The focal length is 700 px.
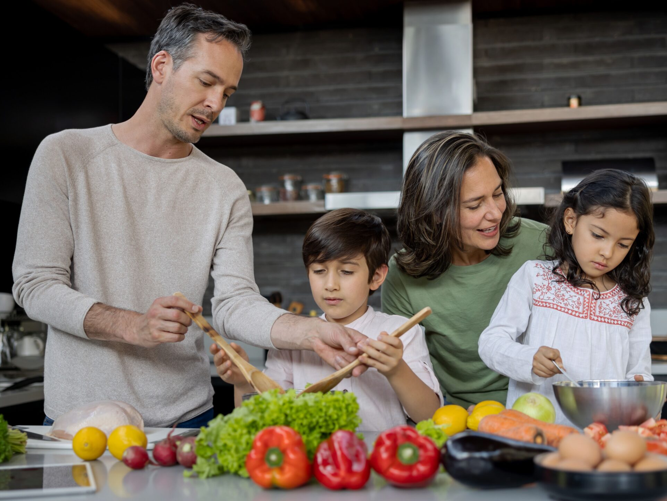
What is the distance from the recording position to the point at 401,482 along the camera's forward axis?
90 cm

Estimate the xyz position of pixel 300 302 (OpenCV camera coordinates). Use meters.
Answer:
(-0.20, 0.31, 4.21)

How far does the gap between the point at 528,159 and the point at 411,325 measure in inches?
117

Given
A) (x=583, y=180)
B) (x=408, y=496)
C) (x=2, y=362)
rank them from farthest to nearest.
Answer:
(x=2, y=362)
(x=583, y=180)
(x=408, y=496)

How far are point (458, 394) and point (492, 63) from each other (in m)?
2.71

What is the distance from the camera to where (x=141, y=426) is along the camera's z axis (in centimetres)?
128

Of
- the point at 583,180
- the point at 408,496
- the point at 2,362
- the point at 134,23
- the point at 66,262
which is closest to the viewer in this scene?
the point at 408,496

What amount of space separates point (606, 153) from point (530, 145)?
0.41 m

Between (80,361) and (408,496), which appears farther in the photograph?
(80,361)

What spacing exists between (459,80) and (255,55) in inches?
52.6

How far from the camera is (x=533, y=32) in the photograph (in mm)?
4014

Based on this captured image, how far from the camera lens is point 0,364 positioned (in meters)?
3.21

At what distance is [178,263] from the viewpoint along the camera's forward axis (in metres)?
1.65

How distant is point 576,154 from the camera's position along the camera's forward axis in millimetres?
3928

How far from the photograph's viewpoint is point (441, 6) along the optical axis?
3736 mm

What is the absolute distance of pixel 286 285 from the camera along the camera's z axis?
167 inches

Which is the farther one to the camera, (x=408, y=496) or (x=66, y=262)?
(x=66, y=262)

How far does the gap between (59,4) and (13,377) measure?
1995mm

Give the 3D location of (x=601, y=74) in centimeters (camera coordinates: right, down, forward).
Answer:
(152, -99, 395)

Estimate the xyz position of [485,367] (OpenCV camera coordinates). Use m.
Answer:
(0.40, 0.31, 1.84)

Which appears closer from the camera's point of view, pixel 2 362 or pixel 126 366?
pixel 126 366

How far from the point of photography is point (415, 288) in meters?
1.88

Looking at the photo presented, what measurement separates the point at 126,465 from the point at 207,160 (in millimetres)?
894
